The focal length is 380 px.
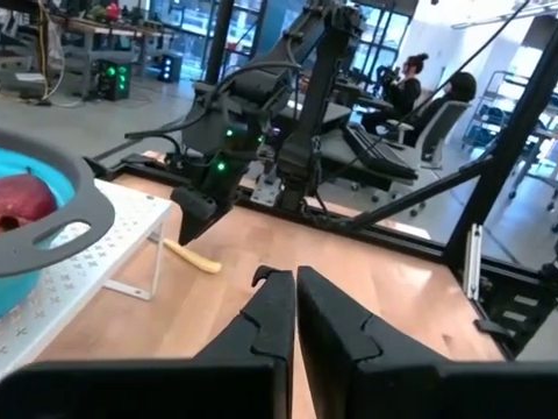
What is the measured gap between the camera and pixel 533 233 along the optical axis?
11.597 feet

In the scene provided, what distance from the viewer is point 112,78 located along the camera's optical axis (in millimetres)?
4647

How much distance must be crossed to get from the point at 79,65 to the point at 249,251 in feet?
15.95

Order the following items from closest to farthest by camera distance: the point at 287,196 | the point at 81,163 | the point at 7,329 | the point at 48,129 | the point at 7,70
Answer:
the point at 7,329 < the point at 81,163 < the point at 287,196 < the point at 48,129 < the point at 7,70

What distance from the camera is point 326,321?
7.5 cm

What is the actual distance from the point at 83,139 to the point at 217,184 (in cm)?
333.3

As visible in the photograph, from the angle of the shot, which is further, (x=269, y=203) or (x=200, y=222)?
(x=269, y=203)

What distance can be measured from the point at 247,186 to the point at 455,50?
4.34 meters

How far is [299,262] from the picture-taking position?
65.2cm

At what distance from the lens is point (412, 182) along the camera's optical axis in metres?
1.11

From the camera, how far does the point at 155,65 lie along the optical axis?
556.4cm

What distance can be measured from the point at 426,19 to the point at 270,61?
4.47 metres

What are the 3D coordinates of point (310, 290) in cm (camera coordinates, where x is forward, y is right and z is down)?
(8.9, 0.7, 1.9)

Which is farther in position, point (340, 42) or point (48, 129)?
point (48, 129)

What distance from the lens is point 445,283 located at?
0.74m

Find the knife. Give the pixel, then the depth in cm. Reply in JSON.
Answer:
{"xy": [192, 256], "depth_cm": 56.5}

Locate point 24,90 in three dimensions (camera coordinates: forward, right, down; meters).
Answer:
(3.967, -2.799, -1.314)

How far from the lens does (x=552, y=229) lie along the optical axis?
12.341ft
